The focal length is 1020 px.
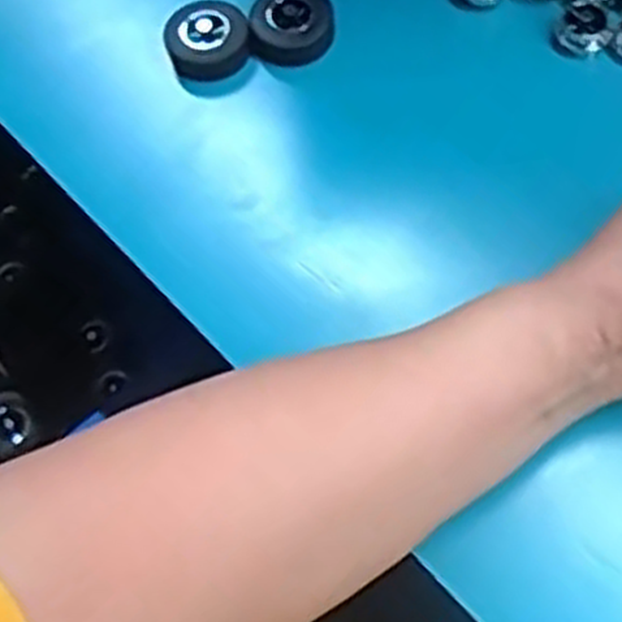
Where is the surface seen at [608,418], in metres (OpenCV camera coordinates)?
(0.107, 0.039, 0.366)

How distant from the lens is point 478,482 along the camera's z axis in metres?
0.350

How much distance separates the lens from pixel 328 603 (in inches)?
13.89

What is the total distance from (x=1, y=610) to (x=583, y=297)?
0.632 ft

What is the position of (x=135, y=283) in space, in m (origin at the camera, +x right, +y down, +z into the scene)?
(-0.111, -0.020, 0.676)

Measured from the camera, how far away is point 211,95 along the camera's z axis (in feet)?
1.532

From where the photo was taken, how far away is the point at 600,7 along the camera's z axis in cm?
43.9

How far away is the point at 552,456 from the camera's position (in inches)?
14.23

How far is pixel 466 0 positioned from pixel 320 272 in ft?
0.490

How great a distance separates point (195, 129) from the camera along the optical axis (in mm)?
454

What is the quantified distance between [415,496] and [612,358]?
0.259 ft

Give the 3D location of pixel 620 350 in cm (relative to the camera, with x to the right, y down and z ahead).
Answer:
(10.3, 1.3, 33.4)

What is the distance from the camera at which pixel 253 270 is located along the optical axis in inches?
16.27

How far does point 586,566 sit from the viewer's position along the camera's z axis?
354mm

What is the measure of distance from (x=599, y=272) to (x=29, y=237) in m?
0.474

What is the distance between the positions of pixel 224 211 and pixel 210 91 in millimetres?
73

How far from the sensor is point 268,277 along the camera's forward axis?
0.413 metres

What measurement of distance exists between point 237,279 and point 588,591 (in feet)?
0.568
